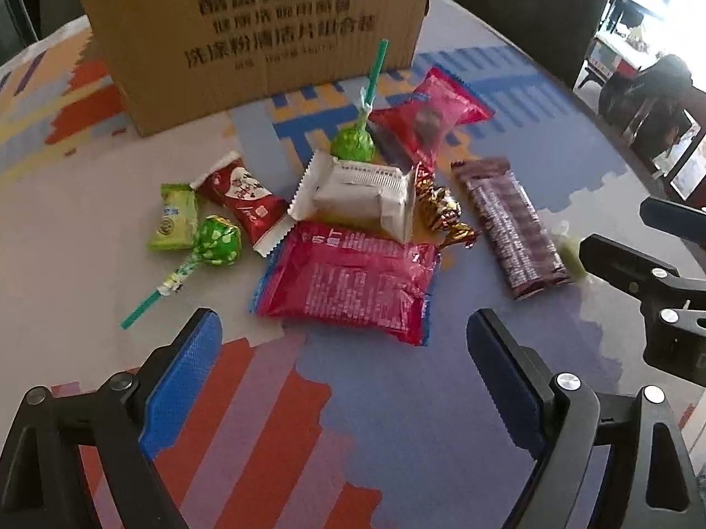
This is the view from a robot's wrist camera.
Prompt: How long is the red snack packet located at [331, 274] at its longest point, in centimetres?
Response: 7.9

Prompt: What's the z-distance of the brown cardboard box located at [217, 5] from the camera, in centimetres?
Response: 16.1

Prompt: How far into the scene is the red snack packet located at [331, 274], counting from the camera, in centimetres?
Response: 15.3

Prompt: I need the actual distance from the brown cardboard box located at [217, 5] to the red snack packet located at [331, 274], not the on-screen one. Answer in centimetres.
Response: 16.6

